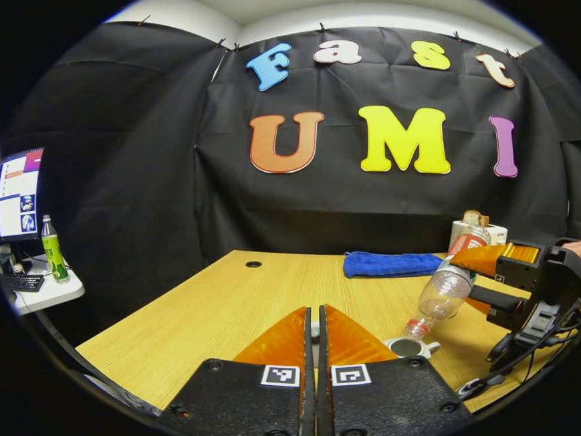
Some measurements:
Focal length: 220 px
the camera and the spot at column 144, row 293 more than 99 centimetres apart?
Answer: no
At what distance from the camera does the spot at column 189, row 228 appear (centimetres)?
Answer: About 82 centimetres from the camera.
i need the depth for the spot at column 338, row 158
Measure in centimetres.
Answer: It's about 71 centimetres away.
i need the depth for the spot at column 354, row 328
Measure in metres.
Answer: It's roughly 0.11 metres from the lens.
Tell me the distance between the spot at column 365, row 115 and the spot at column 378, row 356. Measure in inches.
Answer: Looks like 32 inches.
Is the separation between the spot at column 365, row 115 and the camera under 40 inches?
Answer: yes
